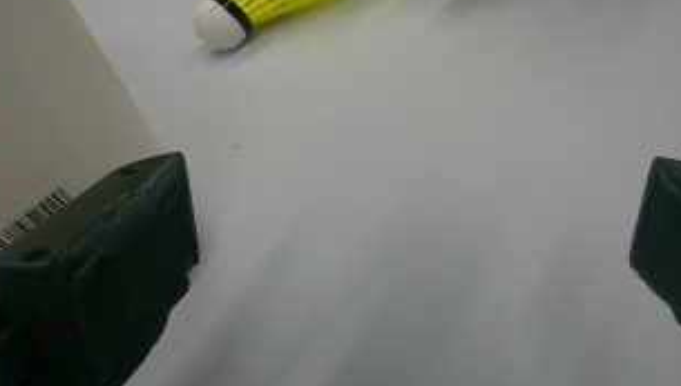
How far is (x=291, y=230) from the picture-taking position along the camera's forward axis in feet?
0.562

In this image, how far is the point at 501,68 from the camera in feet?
0.678

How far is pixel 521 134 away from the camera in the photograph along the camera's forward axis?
17.7cm

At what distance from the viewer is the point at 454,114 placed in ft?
0.634

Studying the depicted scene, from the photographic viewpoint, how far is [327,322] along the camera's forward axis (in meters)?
0.144

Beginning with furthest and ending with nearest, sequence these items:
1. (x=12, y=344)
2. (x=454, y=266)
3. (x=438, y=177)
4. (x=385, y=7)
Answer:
(x=385, y=7) → (x=438, y=177) → (x=454, y=266) → (x=12, y=344)

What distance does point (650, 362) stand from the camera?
4.51 inches

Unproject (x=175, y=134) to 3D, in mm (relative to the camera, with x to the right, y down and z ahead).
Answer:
(-74, -26, 226)

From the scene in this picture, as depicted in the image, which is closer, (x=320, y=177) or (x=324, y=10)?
(x=320, y=177)

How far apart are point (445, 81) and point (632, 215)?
0.317ft

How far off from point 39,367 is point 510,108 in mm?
171

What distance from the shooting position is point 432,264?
0.489 ft

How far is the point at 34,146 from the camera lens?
109 mm

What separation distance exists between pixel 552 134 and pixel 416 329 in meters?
0.091

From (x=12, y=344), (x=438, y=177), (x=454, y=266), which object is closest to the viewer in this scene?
(x=12, y=344)

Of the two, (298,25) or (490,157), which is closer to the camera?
(490,157)

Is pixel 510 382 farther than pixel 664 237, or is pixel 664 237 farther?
pixel 510 382

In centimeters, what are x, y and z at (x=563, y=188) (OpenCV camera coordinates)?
(7.5, -0.2, 15.6)

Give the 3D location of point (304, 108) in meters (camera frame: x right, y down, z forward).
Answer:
(-0.015, -0.038, 0.218)

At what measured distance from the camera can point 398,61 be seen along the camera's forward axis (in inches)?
8.91

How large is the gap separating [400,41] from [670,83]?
119mm

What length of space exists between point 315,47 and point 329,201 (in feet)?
0.349
